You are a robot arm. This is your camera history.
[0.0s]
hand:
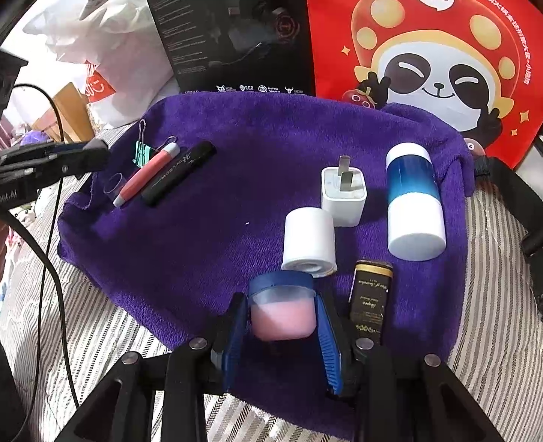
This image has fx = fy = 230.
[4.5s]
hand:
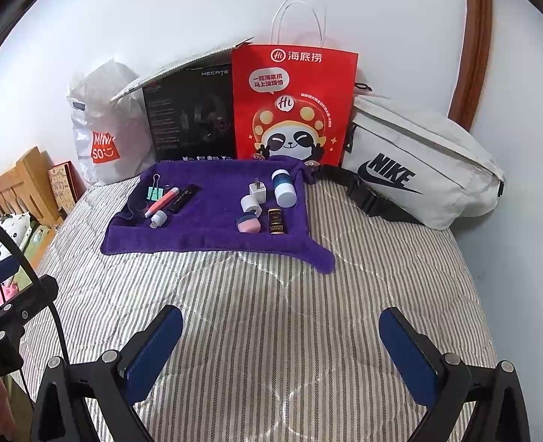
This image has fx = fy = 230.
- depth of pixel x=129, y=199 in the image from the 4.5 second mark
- Seen from the camera, pixel x=129, y=199 in the image from the 4.5 second mark lies at a depth of 15 inches.
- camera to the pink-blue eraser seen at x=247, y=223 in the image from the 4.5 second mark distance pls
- The camera depth at the pink-blue eraser seen at x=247, y=223 in the image from the 4.5 second mark is 14 inches.
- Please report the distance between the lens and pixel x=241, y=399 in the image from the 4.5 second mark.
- The distance from the camera to pixel x=241, y=399 in the image from the 4.5 second mark is 8 inches.
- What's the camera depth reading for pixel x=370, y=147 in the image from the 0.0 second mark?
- Looking through the camera, pixel x=370, y=147 in the image from the 0.0 second mark is about 7 inches away.
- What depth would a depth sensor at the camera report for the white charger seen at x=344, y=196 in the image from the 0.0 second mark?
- The z-distance from the camera to the white charger seen at x=344, y=196 in the image from the 0.0 second mark is 5 inches.
